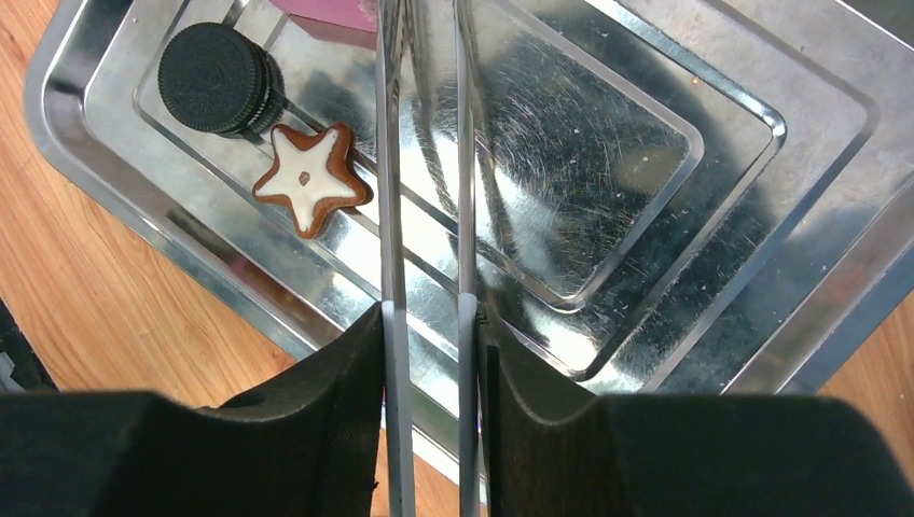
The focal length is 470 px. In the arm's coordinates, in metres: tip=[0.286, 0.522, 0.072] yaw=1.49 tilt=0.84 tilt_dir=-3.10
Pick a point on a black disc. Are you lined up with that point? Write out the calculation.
Black disc: pixel (213, 70)
Spot straight below the gripper: (455, 297)
Error right in the image: about -0.101 m
Error up in the image: about 0.095 m
Image right, in the arm's axes = (cos(yaw), sin(yaw)) = (cos(1.49), sin(1.49)) = (0.081, 0.997)
Image up, in the arm's axes = (-sin(yaw), cos(yaw)) = (-0.997, 0.081)
Move = error right * image right + error up * image up = -0.101 * (0.081, 0.997) + 0.095 * (-0.997, 0.081) = (-0.103, -0.093) m
Target = tip + move = (0.286, 0.522) + (-0.103, -0.093) = (0.183, 0.429) m
Distance to move = sqrt((-0.103)^2 + (-0.093)^2) = 0.139 m
Lined up (within 0.02 m)? 0.139 >= 0.02, so no
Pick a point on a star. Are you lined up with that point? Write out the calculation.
Star: pixel (309, 182)
Spot straight below the gripper: (455, 297)
Error right in the image: about -0.060 m
Error up in the image: about 0.047 m
Image right, in the arm's axes = (cos(yaw), sin(yaw)) = (cos(1.49), sin(1.49)) = (0.081, 0.997)
Image up, in the arm's axes = (-sin(yaw), cos(yaw)) = (-0.997, 0.081)
Move = error right * image right + error up * image up = -0.060 * (0.081, 0.997) + 0.047 * (-0.997, 0.081) = (-0.052, -0.056) m
Target = tip + move = (0.286, 0.522) + (-0.052, -0.056) = (0.234, 0.466) m
Distance to move = sqrt((-0.052)^2 + (-0.056)^2) = 0.076 m
Lined up (within 0.02 m)? 0.076 >= 0.02, so no
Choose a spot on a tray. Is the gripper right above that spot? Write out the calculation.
Tray: pixel (696, 124)
Spot straight below the gripper: (455, 297)
Error right in the image: about 0.096 m
Error up in the image: about 0.070 m
Image right, in the arm's axes = (cos(yaw), sin(yaw)) = (cos(1.49), sin(1.49)) = (0.081, 0.997)
Image up, in the arm's axes = (-sin(yaw), cos(yaw)) = (-0.997, 0.081)
Move = error right * image right + error up * image up = 0.096 * (0.081, 0.997) + 0.070 * (-0.997, 0.081) = (-0.062, 0.101) m
Target = tip + move = (0.286, 0.522) + (-0.062, 0.101) = (0.224, 0.623) m
Distance to move = sqrt((-0.062)^2 + 0.101^2) = 0.119 m
Lined up (within 0.02 m)? 0.119 >= 0.02, so no
